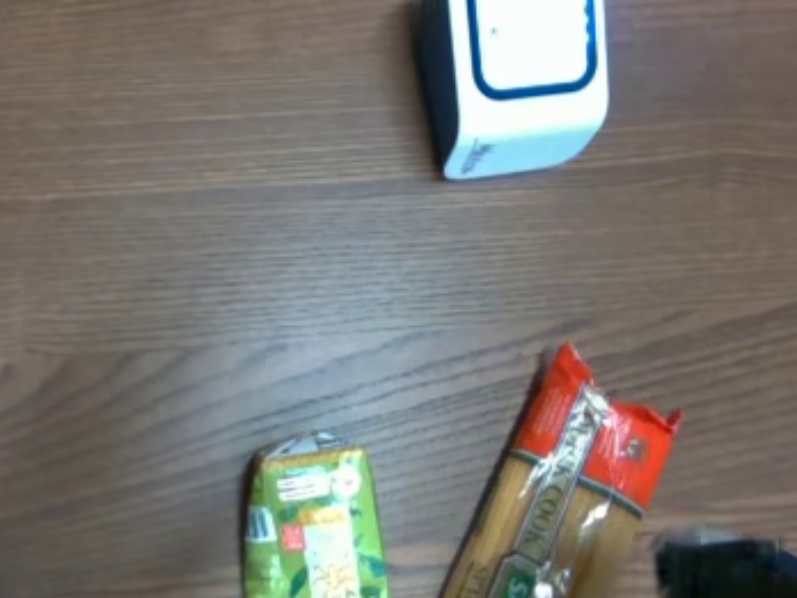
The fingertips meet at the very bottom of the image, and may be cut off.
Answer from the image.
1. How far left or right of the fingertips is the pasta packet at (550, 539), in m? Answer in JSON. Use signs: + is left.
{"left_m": -0.112}
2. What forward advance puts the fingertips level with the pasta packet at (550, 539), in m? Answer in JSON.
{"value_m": 0.242}
